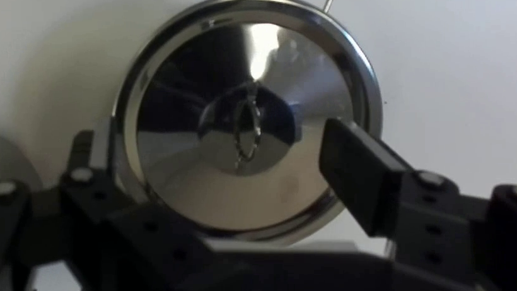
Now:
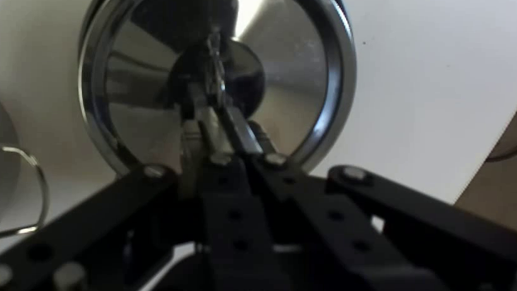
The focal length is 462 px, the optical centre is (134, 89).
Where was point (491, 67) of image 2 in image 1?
[504, 116]
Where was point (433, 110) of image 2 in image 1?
[450, 158]
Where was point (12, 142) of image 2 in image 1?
hidden
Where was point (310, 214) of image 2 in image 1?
on the gripper
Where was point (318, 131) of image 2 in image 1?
hidden
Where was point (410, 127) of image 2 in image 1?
hidden
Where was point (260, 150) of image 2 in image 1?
on the gripper
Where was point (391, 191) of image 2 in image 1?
on the gripper
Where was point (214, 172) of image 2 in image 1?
on the gripper
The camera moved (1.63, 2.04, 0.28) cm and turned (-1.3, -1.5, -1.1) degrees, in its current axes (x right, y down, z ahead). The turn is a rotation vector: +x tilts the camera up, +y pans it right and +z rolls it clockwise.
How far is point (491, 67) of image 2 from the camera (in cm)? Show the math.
In image 1: (504, 116)
Lens distortion: small
With the camera's turn undone = (504, 116) rotated by (1.3, 1.5, 1.1) degrees = (523, 113)
Parallax in y = 113 - 67 = 46 px
Pixels from centre = 113 - 89 = 24 px
Depth = (focal length × move down - pixels from centre × move ahead) / parallax = (462 × 2.04 - 24 × 0.28) / 46 = (942.48 - 6.72) / 46 = 935.76 / 46 = 20.3 cm
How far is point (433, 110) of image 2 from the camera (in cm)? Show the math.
In image 1: (450, 158)
Lens distortion: small
With the camera's turn undone = (450, 158) rotated by (1.3, 1.5, 1.1) degrees = (466, 155)
Parallax in y = 155 - 110 = 45 px
Pixels from centre = 155 - 89 = 66 px
Depth = (focal length × move down - pixels from centre × move ahead) / parallax = (462 × 2.04 - 66 × 0.28) / 45 = (942.48 - 18.48) / 45 = 924 / 45 = 20.5 cm
